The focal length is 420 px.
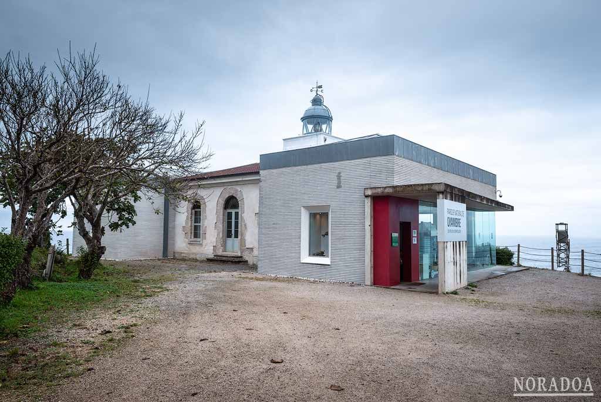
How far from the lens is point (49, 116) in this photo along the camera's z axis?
8375mm

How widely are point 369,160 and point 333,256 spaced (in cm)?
311

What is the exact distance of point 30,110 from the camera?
7359 millimetres

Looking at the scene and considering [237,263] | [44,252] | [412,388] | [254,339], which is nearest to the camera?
[412,388]

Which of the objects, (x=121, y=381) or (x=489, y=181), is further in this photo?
(x=489, y=181)

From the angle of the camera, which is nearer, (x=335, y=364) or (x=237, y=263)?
(x=335, y=364)

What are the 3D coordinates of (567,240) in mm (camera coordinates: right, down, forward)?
(16990, 2518, 26656)

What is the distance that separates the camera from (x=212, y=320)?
7.23m

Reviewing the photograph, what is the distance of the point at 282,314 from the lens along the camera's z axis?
25.7ft

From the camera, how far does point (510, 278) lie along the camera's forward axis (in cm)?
1438

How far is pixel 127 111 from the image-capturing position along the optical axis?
9688mm

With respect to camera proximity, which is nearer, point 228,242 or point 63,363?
point 63,363

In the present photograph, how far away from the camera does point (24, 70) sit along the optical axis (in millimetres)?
7715

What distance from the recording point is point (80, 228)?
39.3 feet

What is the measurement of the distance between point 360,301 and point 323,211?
15.5ft

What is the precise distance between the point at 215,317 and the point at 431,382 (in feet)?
13.8

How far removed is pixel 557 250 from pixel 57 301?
25.8m

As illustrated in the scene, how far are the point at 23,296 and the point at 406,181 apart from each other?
9.92 metres

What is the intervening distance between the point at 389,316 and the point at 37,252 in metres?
11.2

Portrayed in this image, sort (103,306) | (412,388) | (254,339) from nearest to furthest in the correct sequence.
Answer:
(412,388), (254,339), (103,306)

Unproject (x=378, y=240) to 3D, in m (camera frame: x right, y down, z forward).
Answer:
(2.19, 1.11, 11.70)

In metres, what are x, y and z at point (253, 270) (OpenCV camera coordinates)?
(-1.79, 2.64, 15.91)

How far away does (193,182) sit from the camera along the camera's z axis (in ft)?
67.2
